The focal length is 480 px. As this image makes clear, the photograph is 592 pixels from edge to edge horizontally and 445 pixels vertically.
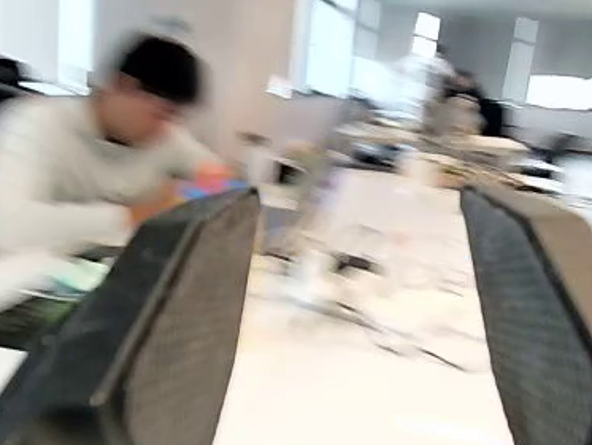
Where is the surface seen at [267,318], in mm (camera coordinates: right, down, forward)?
(-40, 141, 734)

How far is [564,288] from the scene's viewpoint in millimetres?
59

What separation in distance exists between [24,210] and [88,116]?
0.33 metres

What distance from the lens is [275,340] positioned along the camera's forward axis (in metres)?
0.67

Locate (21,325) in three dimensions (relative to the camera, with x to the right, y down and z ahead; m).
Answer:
(-0.365, 0.135, 0.705)

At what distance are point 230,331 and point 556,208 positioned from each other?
59 millimetres

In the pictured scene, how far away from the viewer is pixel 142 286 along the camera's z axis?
67 mm

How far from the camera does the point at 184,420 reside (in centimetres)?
7.3

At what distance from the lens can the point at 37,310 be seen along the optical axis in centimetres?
74.1

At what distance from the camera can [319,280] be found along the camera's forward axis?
767 millimetres

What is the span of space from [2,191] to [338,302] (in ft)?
2.32

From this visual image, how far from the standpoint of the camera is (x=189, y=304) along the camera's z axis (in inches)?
2.82

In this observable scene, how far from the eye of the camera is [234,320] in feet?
0.30

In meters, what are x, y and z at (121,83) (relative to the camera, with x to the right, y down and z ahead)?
(-0.404, -0.326, 1.149)

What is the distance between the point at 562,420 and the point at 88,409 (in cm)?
5.6

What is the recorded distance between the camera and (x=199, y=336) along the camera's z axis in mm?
76
